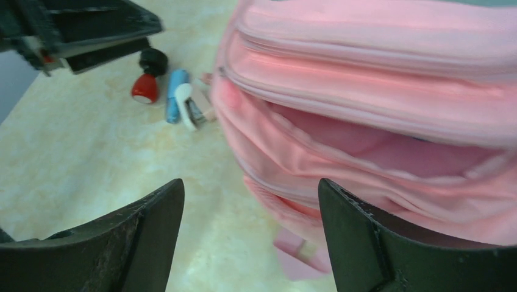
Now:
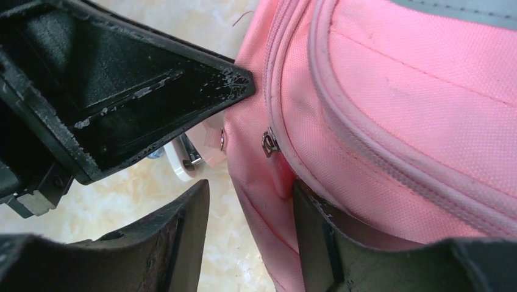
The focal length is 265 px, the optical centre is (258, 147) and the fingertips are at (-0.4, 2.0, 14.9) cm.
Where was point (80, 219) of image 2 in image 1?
[116, 169]
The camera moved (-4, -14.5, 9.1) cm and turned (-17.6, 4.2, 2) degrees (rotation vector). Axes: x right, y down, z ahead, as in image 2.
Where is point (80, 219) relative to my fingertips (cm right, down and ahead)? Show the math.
Same point in image 1: (116, 169)
Lens distortion: small
Without the rotation = (116, 169) rotated by (17.6, -4.2, -2) degrees = (86, 91)
Shift in y = 91 - 219 = -128 px
Pixels from centre = 91 - 147 = -56 px
Depth = (focal length * move down - pixels from centre * move ahead) / shift = (265 * (-14.5) - (-56) * 9.1) / (-128) = (-3842.5 - (-509.6)) / (-128) = -3332.9 / (-128) = 26.0 cm
Right of the camera ~ -17.8 cm
Down from the camera ~ 7.2 cm
From the fingertips = (right, down, depth) - fingertips = (-17.8, 7.2, 26.0) - (-0.4, 2.0, 14.9) = (-17.4, 5.2, 11.1) cm
Is that point where the fingertips would close? no
